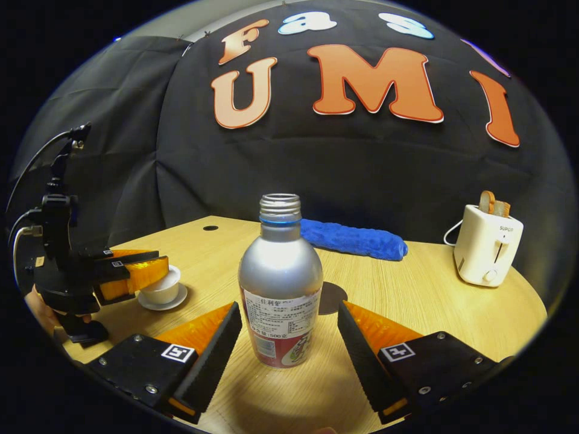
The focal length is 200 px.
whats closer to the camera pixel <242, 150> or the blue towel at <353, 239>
the blue towel at <353, 239>
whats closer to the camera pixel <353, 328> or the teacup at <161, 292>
pixel <353, 328>
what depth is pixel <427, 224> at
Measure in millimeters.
415 millimeters
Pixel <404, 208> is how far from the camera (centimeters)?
42.8 centimeters
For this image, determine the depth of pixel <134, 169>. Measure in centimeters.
59.6 centimeters
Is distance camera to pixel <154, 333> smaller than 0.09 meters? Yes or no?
no
